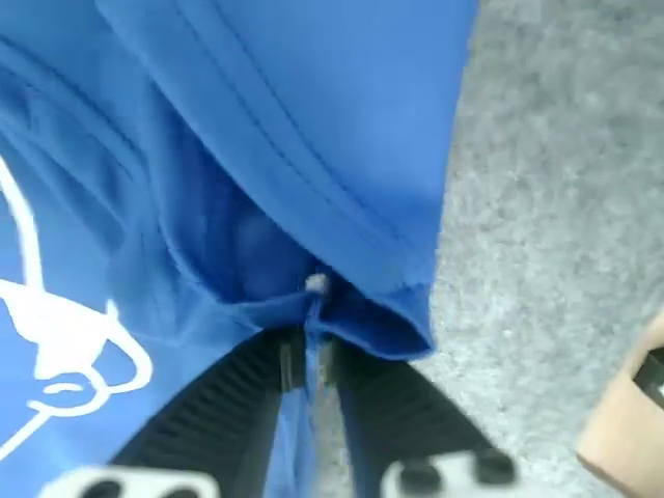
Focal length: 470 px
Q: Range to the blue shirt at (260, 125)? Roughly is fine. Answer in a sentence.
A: From the lens, the blue shirt at (260, 125) is about 10cm away.
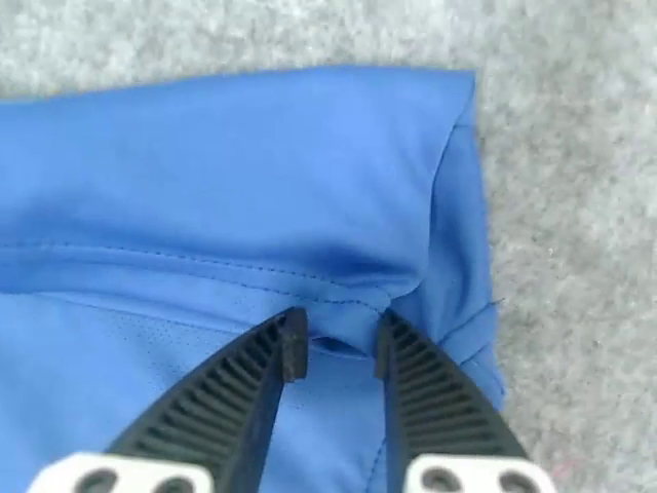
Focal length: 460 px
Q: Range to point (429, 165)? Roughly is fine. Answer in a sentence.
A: From the lens, point (429, 165) is about 12cm away.
